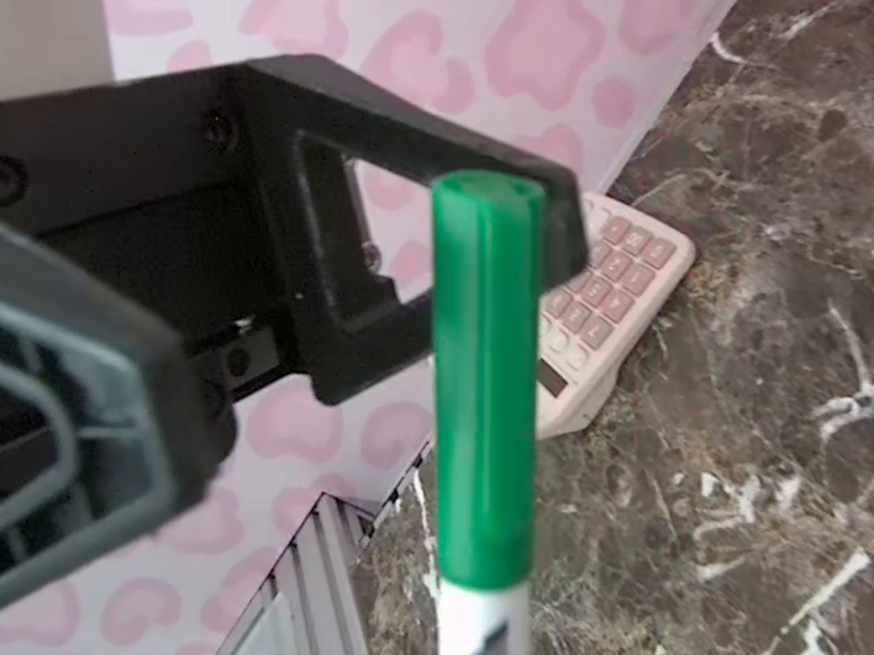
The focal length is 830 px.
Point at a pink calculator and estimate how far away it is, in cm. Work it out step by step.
Position in the image: (619, 279)
Endpoints: (548, 440), (647, 215)
Apparent size = sqrt((647 - 548)**2 + (440 - 215)**2) = 246 px
Physical size ~ 12.9 cm
Depth = focal length * physical size / apparent size = 830 * 12.9 / 246 = 43.5 cm
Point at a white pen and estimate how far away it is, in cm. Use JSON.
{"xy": [477, 649], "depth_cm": 7.7}
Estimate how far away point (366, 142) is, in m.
0.143
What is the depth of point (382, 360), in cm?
15.9
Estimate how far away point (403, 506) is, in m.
0.543
